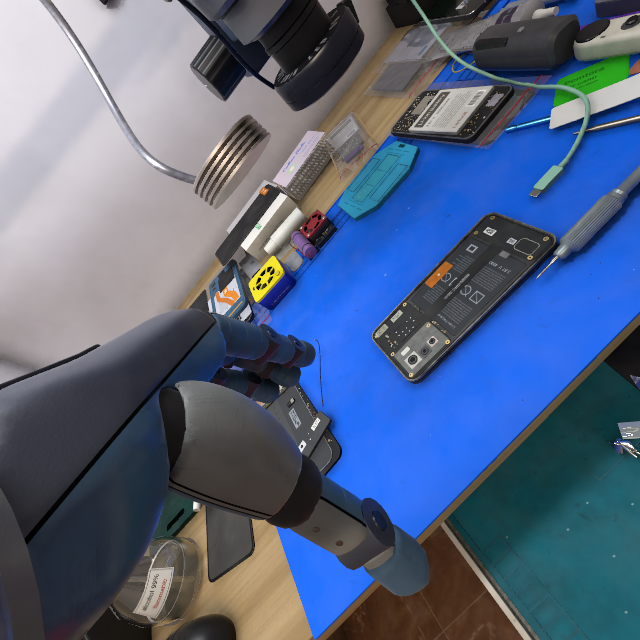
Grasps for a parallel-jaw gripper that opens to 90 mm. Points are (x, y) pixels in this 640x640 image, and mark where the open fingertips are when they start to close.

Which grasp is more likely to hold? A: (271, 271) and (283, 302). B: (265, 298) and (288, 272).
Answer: A

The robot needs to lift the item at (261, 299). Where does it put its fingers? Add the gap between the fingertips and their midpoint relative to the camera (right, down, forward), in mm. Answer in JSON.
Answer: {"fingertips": [[258, 305], [295, 265]], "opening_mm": 83, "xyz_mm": [-64, -51, 523]}

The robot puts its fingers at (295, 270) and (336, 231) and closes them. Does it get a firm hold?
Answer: No

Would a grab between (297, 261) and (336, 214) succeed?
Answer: Yes

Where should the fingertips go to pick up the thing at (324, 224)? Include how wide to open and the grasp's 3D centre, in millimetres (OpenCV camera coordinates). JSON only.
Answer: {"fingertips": [[296, 257], [336, 215]], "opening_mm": 83, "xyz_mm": [-5, -121, 516]}

